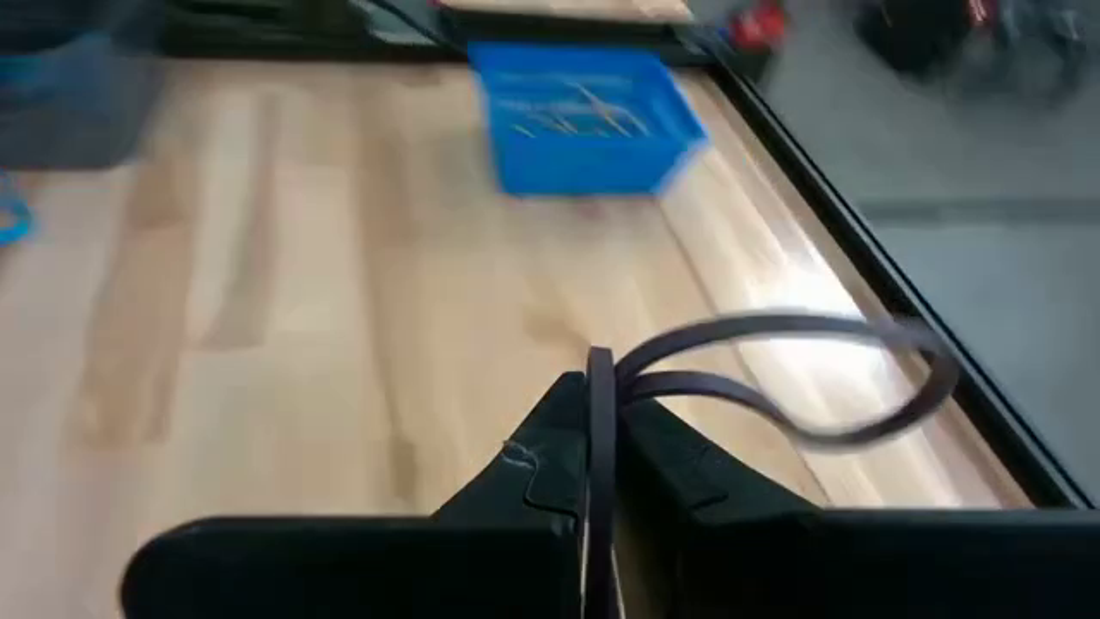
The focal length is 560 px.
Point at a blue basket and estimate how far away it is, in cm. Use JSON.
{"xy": [609, 104], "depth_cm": 46.5}
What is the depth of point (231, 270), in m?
0.32
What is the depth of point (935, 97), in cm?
262.0
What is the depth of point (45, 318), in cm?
27.8
